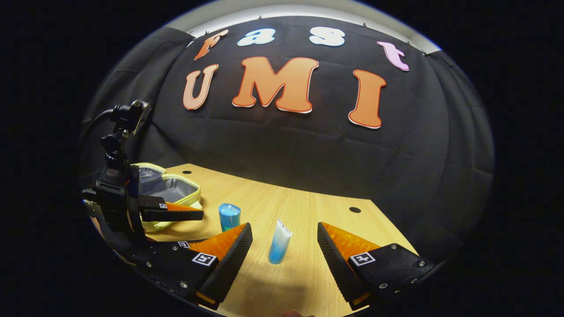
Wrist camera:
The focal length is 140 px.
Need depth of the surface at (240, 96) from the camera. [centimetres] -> 54.6cm
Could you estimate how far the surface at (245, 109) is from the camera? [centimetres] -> 56.3cm
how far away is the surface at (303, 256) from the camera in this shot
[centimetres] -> 24.5cm
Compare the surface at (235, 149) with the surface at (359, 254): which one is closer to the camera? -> the surface at (359, 254)
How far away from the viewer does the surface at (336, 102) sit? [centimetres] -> 48.1cm
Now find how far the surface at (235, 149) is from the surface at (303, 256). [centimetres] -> 56.8cm
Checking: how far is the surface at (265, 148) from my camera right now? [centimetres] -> 60.5cm
